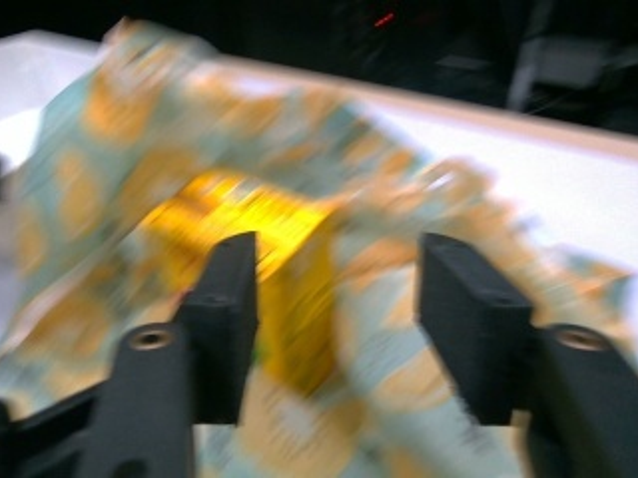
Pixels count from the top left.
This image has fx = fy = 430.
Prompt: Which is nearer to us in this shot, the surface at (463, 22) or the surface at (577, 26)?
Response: the surface at (577, 26)

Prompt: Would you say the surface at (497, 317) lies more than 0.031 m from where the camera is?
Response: yes

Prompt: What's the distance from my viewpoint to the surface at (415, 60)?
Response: 1.8 m

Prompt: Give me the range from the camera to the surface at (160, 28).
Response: 1.6 m

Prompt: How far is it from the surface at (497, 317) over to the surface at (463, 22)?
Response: 2.2 m

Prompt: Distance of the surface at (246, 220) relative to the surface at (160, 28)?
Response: 1.7 m

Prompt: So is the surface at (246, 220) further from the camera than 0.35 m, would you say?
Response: no

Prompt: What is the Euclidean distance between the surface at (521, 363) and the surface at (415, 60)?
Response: 1.9 m

